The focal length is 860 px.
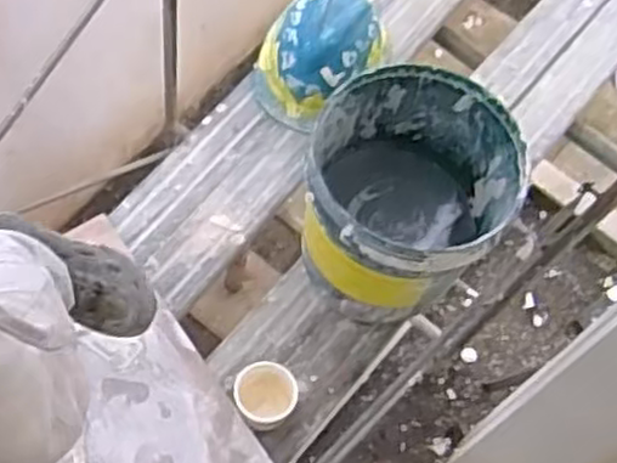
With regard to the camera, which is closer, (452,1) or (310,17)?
(310,17)

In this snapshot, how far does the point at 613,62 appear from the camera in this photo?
172.9cm

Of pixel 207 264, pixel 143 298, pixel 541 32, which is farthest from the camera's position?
pixel 541 32

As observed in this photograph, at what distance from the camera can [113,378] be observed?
1.33 meters

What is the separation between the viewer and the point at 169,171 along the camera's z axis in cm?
151.7

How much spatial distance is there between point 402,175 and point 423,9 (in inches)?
18.44

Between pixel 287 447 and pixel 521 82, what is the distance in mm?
847

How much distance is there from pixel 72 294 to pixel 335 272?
15.96 inches

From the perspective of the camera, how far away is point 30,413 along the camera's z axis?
69.3 cm

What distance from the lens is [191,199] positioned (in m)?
1.52

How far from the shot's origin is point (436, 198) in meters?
1.40

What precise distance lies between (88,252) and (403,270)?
0.46m

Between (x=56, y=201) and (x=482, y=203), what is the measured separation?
1828mm

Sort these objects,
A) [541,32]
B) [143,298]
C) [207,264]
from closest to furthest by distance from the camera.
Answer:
1. [143,298]
2. [207,264]
3. [541,32]

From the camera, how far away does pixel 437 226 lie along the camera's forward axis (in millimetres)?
1384

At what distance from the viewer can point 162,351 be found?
136.3 cm

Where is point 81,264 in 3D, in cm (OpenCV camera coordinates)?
(-32.6, 4.7, 122.4)

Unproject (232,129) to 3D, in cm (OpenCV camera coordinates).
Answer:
(-13.8, -18.5, 157.0)

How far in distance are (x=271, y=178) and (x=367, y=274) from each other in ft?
1.07

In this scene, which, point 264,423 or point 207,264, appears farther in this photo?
point 207,264

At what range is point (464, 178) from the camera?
141.0cm

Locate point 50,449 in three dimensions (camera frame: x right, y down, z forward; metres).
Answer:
(-0.222, 0.187, 0.723)

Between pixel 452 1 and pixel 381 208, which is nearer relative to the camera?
pixel 381 208
